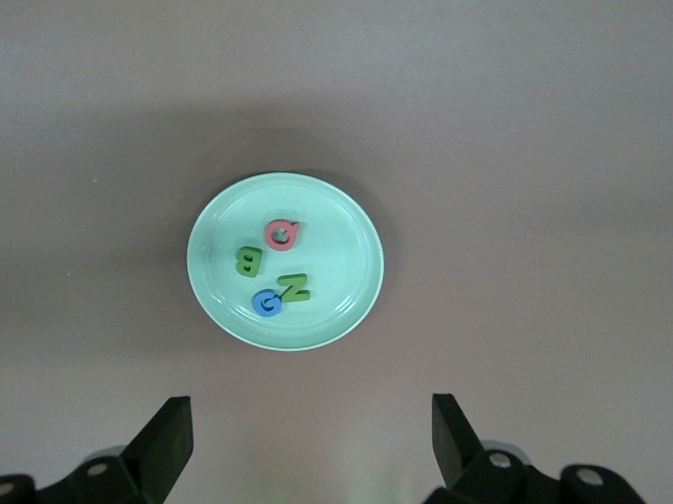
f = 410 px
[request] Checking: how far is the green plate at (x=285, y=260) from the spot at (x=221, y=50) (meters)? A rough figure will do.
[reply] 0.21 m
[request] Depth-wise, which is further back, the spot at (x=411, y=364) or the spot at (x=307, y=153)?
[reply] The spot at (x=411, y=364)
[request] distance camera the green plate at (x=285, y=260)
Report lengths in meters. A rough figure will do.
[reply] 0.43 m
